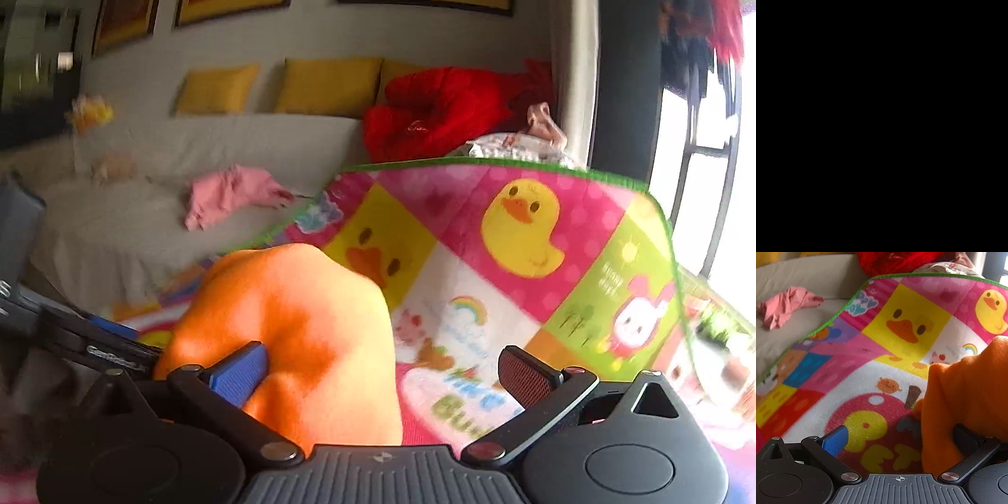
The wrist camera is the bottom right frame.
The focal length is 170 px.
Question: Say which is more distant from the camera: pixel (777, 396) or the pink garment at (785, 306).
Answer: The pink garment at (785, 306)

Question: Depth-wise, how much farther is pixel (788, 317) than the orange garment at (1002, 400)? A rough figure will do.
Answer: 0.58 m

Question: How much distance separates the camera from pixel (845, 317)? A rough figure will do.
Answer: 0.56 m

Question: Of the two, pixel (999, 428) and pixel (862, 252), which one is farther back?
Answer: Pixel (862, 252)

